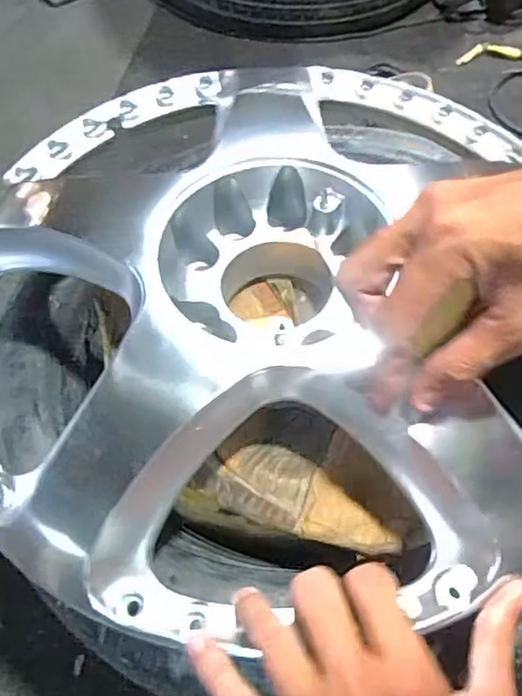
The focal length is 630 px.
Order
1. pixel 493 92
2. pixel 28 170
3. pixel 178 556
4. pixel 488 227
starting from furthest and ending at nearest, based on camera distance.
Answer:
1. pixel 493 92
2. pixel 28 170
3. pixel 178 556
4. pixel 488 227

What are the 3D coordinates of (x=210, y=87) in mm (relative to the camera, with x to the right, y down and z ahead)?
(-41, -212, 525)

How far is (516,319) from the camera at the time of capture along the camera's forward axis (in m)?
0.268

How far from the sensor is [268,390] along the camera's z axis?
0.332 metres

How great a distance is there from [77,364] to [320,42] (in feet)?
2.473

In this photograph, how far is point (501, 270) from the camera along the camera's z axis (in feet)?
0.850

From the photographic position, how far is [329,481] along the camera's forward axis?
37.3 centimetres

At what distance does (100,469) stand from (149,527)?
0.039 meters

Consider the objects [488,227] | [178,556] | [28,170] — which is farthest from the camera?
[28,170]

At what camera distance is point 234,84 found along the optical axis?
516mm

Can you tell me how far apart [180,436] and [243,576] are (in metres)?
0.118

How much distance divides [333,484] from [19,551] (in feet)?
0.573

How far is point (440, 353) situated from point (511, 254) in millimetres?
60

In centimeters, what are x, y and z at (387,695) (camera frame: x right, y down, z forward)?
(5.1, 14.0, 25.0)

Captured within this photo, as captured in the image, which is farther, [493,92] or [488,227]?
[493,92]

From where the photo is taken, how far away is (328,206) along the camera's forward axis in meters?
0.421

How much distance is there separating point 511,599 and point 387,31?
3.200ft

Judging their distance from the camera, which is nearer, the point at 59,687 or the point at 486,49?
the point at 59,687

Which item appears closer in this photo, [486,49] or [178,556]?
[178,556]

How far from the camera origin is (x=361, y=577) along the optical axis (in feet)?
0.925

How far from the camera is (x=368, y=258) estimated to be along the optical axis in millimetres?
297

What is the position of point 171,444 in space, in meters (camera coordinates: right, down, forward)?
(-0.045, 0.049, 0.323)

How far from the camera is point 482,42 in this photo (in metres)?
1.000
